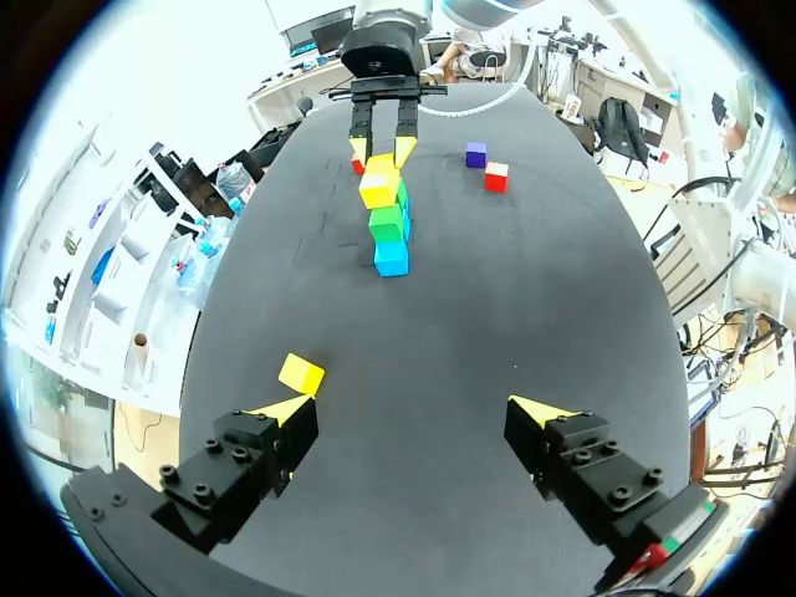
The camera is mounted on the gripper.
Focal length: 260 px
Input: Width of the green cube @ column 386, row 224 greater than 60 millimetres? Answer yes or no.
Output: No
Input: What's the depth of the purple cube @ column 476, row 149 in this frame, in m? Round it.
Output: The depth is 0.34 metres.
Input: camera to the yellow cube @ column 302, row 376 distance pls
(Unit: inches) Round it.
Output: Depth: 9 inches.
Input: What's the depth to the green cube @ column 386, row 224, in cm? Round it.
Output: About 25 centimetres from the camera.
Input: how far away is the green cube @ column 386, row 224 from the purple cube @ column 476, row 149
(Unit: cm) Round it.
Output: Around 21 centimetres, point to point.
